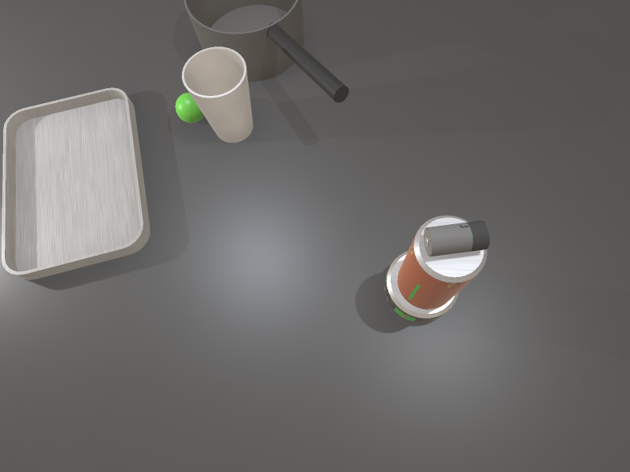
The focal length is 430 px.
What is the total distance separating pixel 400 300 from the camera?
1.617ft

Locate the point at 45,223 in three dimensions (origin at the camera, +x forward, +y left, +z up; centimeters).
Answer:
(58.8, 37.3, 1.7)

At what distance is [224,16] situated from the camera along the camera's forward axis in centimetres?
71.6

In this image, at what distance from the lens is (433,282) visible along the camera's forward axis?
392 millimetres

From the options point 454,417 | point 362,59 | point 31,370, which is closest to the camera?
point 454,417

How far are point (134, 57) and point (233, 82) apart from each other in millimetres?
224

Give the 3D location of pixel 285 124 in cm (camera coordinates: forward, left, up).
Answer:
(63.4, 4.4, 16.6)

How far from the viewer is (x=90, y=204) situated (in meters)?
0.595

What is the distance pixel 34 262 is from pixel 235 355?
0.999ft

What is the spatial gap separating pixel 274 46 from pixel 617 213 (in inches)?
20.46

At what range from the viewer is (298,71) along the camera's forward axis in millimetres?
671

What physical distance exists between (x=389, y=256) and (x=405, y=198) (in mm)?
87

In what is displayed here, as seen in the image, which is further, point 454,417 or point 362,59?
point 362,59

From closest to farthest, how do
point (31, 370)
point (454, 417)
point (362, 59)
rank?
point (454, 417)
point (31, 370)
point (362, 59)

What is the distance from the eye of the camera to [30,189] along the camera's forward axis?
1.997ft

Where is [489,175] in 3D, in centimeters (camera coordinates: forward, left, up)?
(58.7, -24.1, 8.3)

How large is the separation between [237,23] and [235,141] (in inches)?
9.14

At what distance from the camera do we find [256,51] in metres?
0.610

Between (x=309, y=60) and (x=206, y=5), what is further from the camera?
(x=206, y=5)

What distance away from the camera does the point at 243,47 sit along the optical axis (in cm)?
60.1

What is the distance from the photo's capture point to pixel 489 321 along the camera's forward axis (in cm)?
51.4

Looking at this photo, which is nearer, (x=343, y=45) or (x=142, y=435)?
(x=142, y=435)

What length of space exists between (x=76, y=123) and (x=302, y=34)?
37.4 cm
